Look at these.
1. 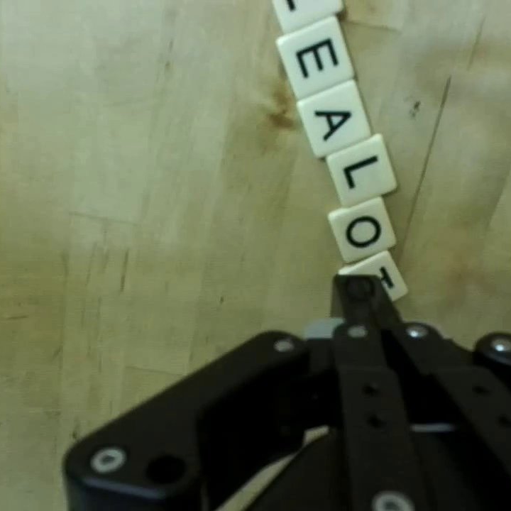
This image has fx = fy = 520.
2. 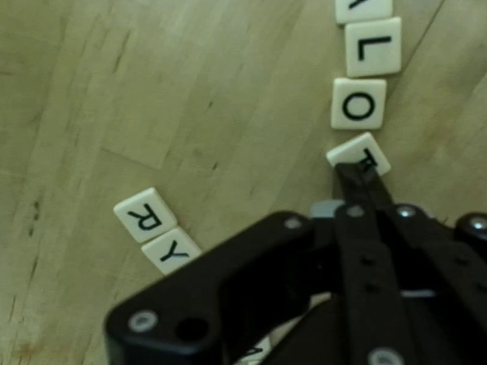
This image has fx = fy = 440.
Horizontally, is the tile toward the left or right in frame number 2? right
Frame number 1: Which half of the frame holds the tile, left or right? right
